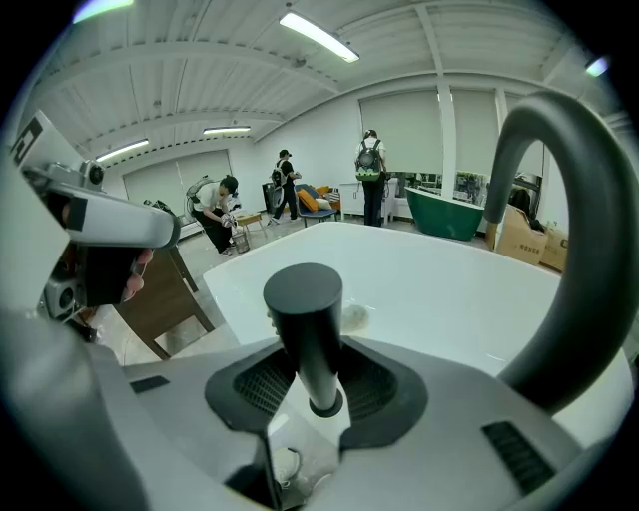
Okay, how far behind the point at (421, 340) does the point at (375, 301) sit?
0.17 m
Where along the depth axis is the point at (406, 184), counting from the camera?
2.47 m
Is the point at (291, 122) less than 2 m from the camera?
Nope
Camera distance of the point at (436, 208)?
1.66 m
What's the distance to the point at (405, 255) from the camera position?
0.60 m
depth of the point at (327, 139)
2.82 m
